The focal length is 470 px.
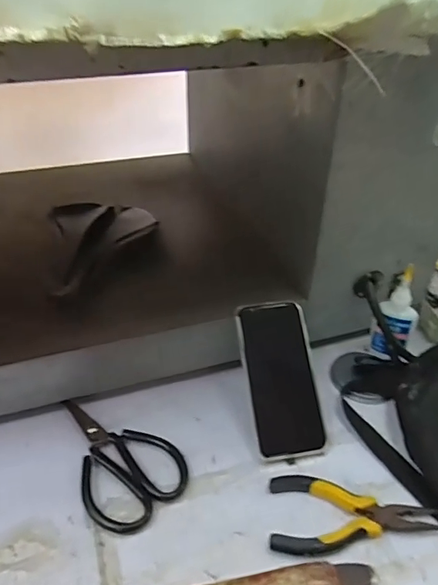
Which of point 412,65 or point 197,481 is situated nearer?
point 412,65

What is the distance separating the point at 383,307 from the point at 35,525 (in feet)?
1.432

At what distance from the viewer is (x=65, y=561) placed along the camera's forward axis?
1.322ft

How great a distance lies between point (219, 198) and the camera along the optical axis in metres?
0.768

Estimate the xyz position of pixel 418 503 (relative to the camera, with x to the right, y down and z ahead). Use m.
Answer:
(0.189, 0.200, 0.444)

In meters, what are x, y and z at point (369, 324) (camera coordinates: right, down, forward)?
(0.189, 0.040, 0.589)

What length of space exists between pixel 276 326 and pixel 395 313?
15.3 cm

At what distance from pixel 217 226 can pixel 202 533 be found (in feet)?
1.469

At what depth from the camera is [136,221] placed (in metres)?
0.658

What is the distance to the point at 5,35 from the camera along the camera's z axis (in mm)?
258

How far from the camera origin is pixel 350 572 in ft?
1.258

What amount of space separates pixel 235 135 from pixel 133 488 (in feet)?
1.622

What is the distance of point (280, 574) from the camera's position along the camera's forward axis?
37.9 cm

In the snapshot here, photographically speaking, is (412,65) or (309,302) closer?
(412,65)

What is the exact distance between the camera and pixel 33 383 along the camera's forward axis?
0.479 metres

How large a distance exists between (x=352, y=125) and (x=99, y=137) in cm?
63.7

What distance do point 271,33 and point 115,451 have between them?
1.295ft

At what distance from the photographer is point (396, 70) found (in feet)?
1.353

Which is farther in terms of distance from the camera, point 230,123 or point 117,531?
point 230,123

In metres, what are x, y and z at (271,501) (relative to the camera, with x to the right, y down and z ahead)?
(0.050, 0.198, 0.444)

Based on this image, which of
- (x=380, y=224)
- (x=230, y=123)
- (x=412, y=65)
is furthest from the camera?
(x=230, y=123)

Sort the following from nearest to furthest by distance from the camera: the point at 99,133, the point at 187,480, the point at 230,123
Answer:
the point at 187,480 → the point at 230,123 → the point at 99,133

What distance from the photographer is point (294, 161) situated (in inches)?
20.90
